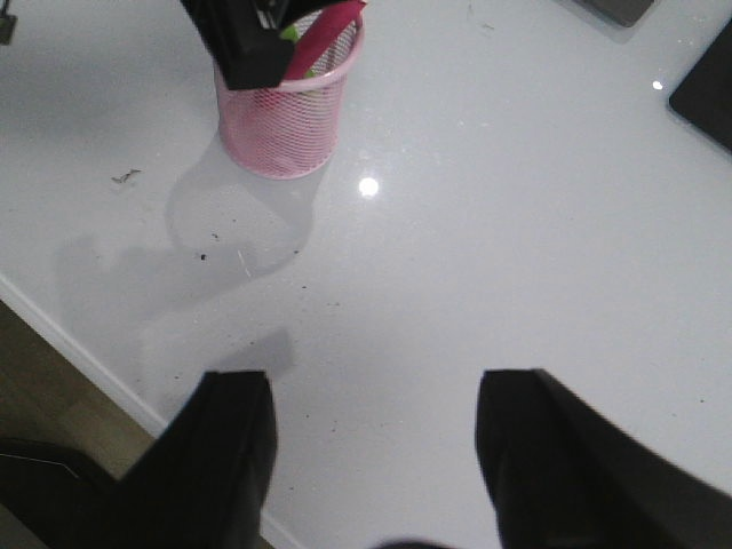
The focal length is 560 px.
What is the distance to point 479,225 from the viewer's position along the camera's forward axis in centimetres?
39.9

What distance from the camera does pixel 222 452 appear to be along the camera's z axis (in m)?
0.085

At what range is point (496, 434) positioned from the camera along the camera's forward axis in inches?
3.77

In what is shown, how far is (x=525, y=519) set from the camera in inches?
3.23

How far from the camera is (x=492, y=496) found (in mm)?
102

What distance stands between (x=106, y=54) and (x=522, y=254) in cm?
32.6

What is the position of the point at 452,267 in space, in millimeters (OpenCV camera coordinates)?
(61, 4, 381)

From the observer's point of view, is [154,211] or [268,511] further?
[154,211]

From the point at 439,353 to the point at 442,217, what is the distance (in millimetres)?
98

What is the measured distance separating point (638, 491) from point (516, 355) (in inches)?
11.88

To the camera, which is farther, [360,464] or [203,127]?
[203,127]

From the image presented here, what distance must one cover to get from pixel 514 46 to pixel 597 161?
0.123 meters

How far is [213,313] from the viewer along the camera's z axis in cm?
34.1

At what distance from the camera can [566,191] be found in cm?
42.4

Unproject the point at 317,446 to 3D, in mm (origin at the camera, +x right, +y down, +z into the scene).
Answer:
(-25, 105, 319)

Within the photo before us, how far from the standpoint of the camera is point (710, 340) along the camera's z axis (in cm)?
39.1

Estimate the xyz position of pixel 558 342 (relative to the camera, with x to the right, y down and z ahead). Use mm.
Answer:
(129, 53, 371)

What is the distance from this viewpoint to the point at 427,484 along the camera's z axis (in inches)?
12.64

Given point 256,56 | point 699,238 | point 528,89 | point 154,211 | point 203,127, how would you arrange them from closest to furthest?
point 256,56 → point 154,211 → point 203,127 → point 699,238 → point 528,89

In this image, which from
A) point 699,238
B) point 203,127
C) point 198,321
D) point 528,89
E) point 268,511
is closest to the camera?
point 268,511

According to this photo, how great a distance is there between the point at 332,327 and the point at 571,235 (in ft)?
0.620

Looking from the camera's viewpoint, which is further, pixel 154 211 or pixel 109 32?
pixel 109 32

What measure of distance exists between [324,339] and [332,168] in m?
0.124
